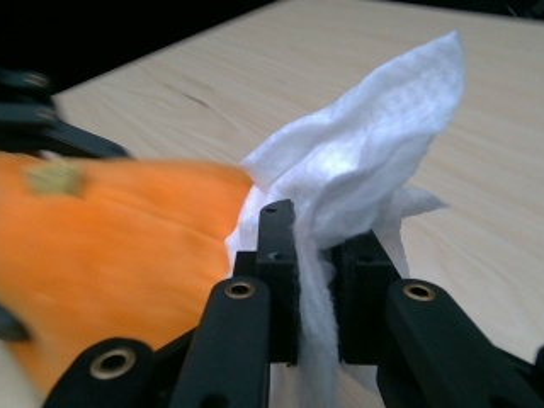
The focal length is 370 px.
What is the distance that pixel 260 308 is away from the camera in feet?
0.205

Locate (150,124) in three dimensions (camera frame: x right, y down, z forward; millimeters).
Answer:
(-122, -79, 369)

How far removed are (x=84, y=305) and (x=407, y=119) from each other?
91mm

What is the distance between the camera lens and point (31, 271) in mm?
96

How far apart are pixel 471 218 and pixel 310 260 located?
0.179 m

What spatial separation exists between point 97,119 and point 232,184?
343 mm

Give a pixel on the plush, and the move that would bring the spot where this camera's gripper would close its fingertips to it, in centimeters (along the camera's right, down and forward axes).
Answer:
(106,247), offset (-5.2, 0.5, -1.5)

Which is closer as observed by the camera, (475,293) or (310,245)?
(310,245)

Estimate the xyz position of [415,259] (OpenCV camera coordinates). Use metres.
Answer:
(0.081, 0.031, 0.207)

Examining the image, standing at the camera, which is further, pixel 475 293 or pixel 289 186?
pixel 475 293

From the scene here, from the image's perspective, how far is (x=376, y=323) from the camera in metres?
0.076

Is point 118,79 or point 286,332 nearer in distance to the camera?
point 286,332

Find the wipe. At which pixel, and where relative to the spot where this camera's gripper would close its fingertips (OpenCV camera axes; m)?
[369, 145], offset (0.013, -0.019, -0.034)

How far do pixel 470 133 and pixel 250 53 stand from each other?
290 millimetres

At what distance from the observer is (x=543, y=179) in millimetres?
237

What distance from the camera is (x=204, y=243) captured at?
0.098 m

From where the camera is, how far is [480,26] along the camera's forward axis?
1.391 feet

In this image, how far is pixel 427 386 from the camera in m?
0.051

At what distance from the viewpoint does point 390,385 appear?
2.70 inches
